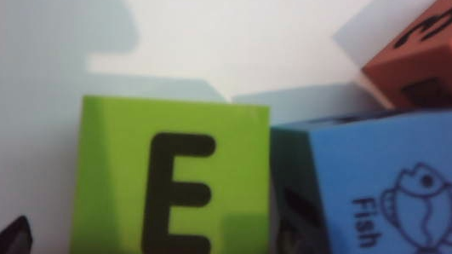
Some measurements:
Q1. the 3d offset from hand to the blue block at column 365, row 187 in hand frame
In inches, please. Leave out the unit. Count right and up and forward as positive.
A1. (2.1, 0.3, 0.4)

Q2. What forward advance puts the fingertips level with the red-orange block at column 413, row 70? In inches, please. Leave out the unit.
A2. 2.0

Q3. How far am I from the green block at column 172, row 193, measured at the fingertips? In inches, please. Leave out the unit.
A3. 0.4

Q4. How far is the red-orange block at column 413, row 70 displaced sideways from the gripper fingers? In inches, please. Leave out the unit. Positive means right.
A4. 3.2

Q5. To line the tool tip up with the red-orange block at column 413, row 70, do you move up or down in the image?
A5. up

